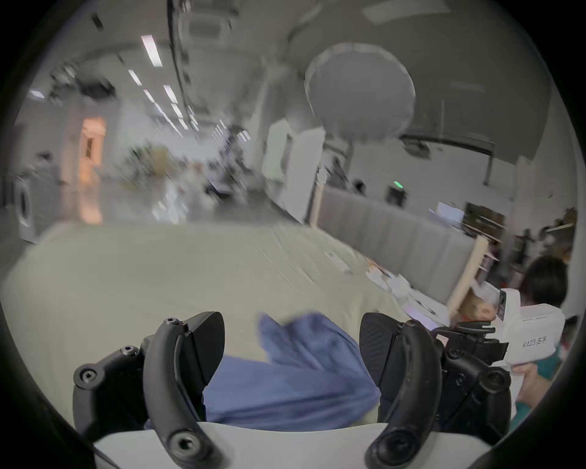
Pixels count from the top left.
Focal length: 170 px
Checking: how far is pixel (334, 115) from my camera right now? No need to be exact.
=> 1159 mm.
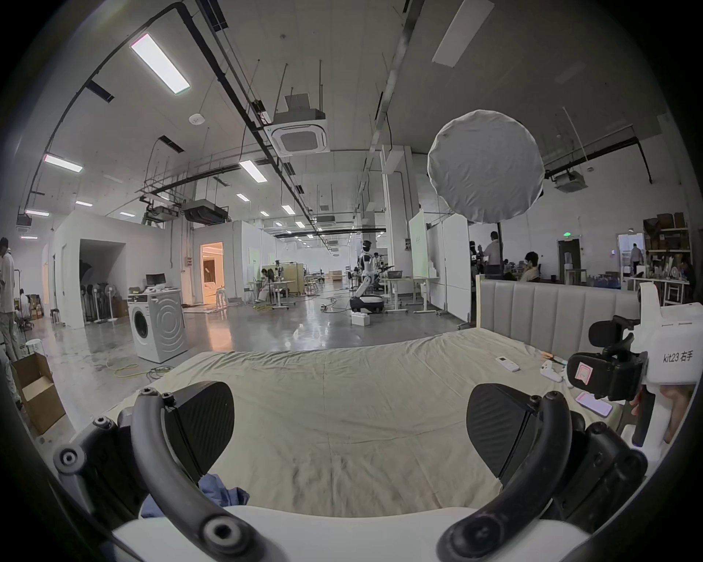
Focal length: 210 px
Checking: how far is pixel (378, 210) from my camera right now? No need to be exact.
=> 8001 mm.
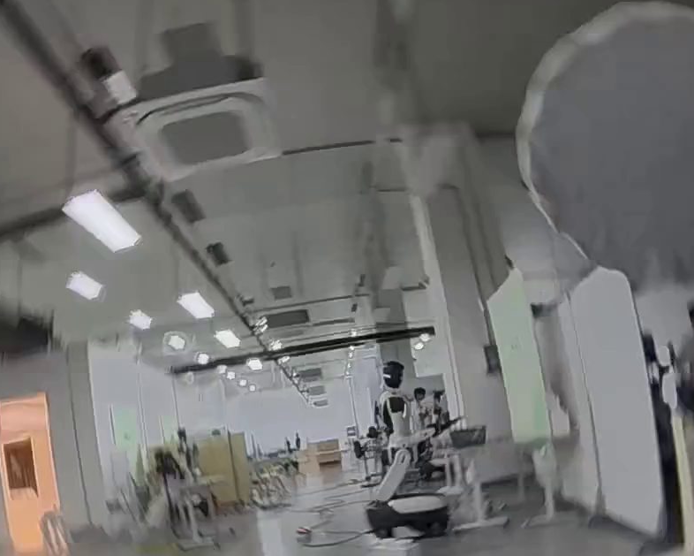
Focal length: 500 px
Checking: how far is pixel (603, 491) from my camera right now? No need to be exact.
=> 3589 mm.
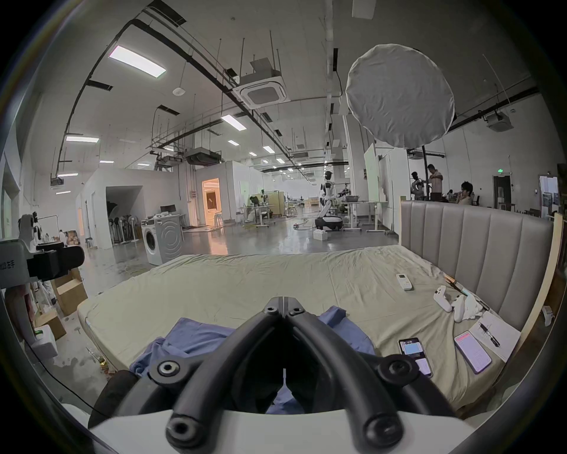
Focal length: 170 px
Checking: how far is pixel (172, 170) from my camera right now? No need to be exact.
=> 7165 mm.
